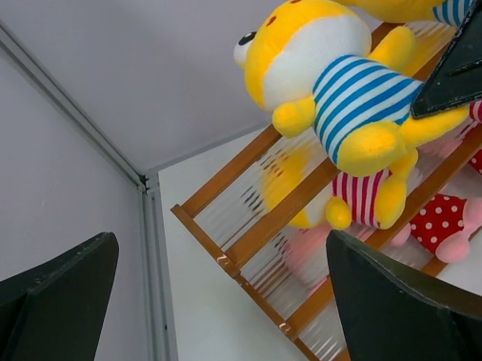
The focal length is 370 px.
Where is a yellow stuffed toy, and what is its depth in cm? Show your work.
Pixel: (313, 72)
Edges: (284, 135), (410, 31)
Size in the image = √((410 − 284)² + (135 − 31)²) = 163 px
True size ≈ 14.2 cm
Depth = focal length × true size / size in the image = 370 × 14.2 / 163 = 32.2 cm
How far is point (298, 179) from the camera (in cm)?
38.8
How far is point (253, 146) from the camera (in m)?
0.421
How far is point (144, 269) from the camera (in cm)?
77.8
